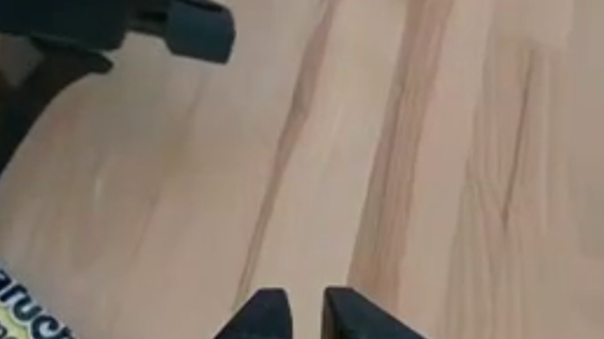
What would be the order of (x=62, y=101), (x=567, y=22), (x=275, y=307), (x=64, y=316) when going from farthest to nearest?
(x=567, y=22), (x=62, y=101), (x=64, y=316), (x=275, y=307)

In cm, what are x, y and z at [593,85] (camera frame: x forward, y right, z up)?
(43.1, 15.9, 4.6)

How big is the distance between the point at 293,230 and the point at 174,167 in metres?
0.06

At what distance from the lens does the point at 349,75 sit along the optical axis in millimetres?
390

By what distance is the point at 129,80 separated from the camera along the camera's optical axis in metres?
0.36

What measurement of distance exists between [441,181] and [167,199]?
136mm

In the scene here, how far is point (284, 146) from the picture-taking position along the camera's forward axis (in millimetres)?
365

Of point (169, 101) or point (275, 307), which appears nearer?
point (275, 307)

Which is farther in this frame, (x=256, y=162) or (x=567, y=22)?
(x=567, y=22)

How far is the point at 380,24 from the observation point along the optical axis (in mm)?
408

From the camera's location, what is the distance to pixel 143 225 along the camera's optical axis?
1.089 ft

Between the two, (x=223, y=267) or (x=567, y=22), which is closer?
(x=223, y=267)

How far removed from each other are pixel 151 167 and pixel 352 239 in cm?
9.9

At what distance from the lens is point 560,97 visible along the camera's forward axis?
1.381 ft

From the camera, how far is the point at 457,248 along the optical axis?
14.53 inches

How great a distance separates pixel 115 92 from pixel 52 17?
0.470ft

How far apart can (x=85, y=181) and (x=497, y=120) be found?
0.696 ft

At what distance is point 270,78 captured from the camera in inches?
14.87

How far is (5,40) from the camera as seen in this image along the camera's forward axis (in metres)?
0.28

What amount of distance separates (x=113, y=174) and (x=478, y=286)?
0.586 feet

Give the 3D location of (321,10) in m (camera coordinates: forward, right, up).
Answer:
(0.402, 0.010, 0.083)

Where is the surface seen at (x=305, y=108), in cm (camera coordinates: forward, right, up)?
(37.6, 0.1, 3.0)

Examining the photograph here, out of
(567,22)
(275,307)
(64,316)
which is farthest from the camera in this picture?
(567,22)
